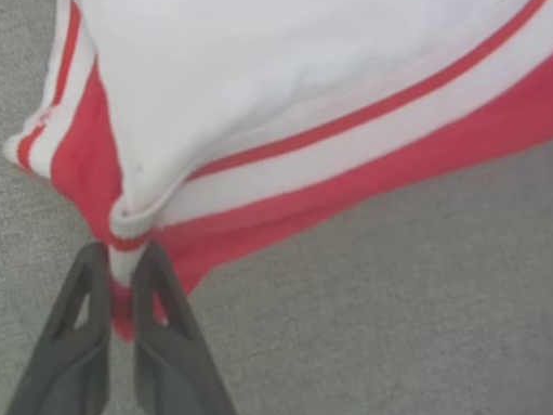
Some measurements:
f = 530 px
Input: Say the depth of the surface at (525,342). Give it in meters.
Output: 0.180 m
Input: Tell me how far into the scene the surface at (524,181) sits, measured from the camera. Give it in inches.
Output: 7.2 in
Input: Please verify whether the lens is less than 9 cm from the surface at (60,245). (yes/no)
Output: no
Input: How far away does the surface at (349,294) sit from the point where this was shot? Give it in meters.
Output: 0.161 m
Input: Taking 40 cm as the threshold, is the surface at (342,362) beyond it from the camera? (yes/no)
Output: no
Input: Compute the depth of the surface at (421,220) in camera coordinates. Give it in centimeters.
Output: 17.0 cm
